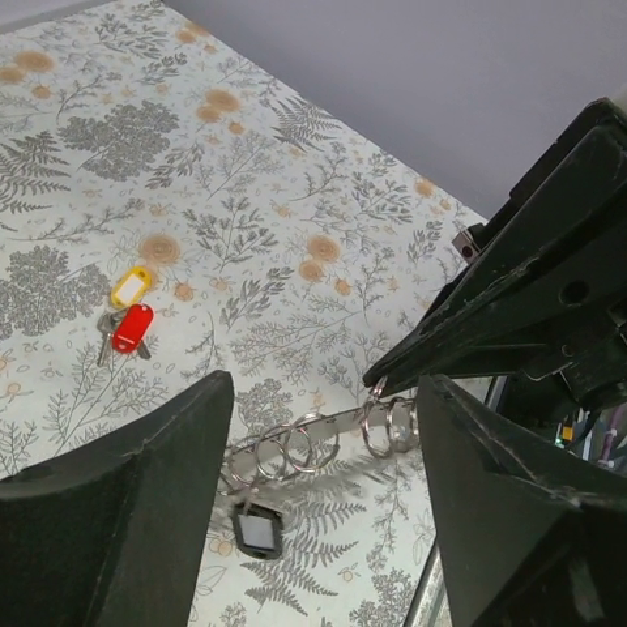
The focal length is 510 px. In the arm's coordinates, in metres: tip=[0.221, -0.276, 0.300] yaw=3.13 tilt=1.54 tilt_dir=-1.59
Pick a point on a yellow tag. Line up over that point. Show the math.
Yellow tag: at (132, 286)
Spot straight below the gripper: (185, 578)
Error right in the image ≈ -0.093 m
Error up in the image ≈ 0.235 m
Image right, in the arm's axes = (cos(yaw), sin(yaw)) = (cos(3.13), sin(3.13)) = (-1.000, 0.012)
Image up, in the arm's axes = (-sin(yaw), cos(yaw)) = (-0.012, -1.000)
Move = error right * image right + error up * image up = -0.093 * (-1.000, 0.012) + 0.235 * (-0.012, -1.000) = (0.090, -0.236) m
New position = tip + move = (0.221, -0.276) + (0.090, -0.236) = (0.311, -0.512) m
Length of the move = sqrt(0.090^2 + (-0.236)^2) = 0.253 m
Lined up to begin with (within 0.02 m)? 0.253 >= 0.02, so no
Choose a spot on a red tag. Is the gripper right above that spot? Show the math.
Red tag: at (129, 333)
Spot straight below the gripper: (185, 578)
Error right in the image ≈ -0.082 m
Error up in the image ≈ 0.184 m
Image right, in the arm's axes = (cos(yaw), sin(yaw)) = (cos(3.13), sin(3.13)) = (-1.000, 0.012)
Image up, in the arm's axes = (-sin(yaw), cos(yaw)) = (-0.012, -1.000)
Move = error right * image right + error up * image up = -0.082 * (-1.000, 0.012) + 0.184 * (-0.012, -1.000) = (0.080, -0.185) m
New position = tip + move = (0.221, -0.276) + (0.080, -0.185) = (0.301, -0.461) m
Length of the move = sqrt(0.080^2 + (-0.185)^2) = 0.202 m
Lined up (within 0.02 m)? 0.202 >= 0.02, so no
